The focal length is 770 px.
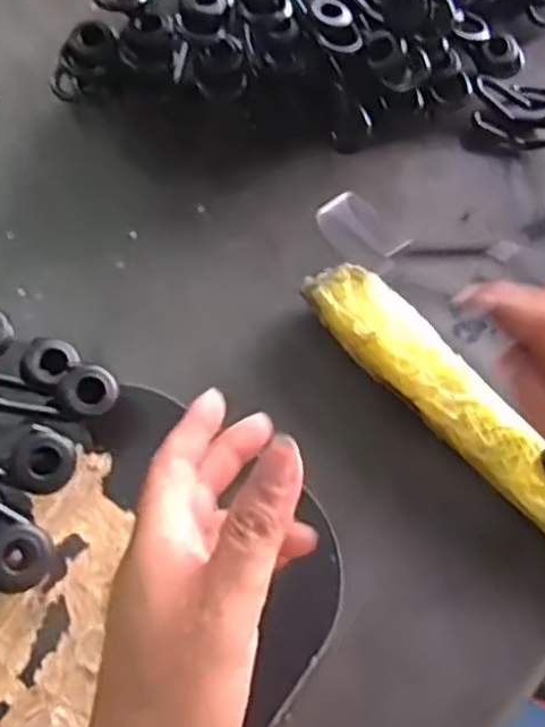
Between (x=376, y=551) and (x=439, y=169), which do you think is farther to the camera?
(x=439, y=169)

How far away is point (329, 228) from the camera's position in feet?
1.129

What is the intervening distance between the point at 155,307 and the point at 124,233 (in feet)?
0.217

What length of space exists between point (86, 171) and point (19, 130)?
0.228 feet

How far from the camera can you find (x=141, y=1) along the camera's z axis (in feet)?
1.552

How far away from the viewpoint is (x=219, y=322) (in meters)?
0.500

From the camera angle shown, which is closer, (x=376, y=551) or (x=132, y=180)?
(x=376, y=551)

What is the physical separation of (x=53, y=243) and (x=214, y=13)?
189 mm

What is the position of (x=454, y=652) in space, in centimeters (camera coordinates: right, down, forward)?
(10.2, 15.7, 43.1)

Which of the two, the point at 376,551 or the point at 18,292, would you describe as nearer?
the point at 376,551

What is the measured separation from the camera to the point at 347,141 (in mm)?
524

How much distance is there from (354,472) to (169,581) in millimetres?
199

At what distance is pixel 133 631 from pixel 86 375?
192 millimetres

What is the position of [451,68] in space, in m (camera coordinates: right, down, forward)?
(0.135, -0.222, 0.545)

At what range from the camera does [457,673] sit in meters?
0.427

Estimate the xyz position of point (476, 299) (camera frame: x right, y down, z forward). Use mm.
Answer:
(95, -30, 346)

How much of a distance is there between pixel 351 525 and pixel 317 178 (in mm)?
251

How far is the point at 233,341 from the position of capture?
49.3 centimetres

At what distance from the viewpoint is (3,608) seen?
433mm

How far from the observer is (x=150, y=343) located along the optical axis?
49.6cm

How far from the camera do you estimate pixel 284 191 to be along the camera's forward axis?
0.551m
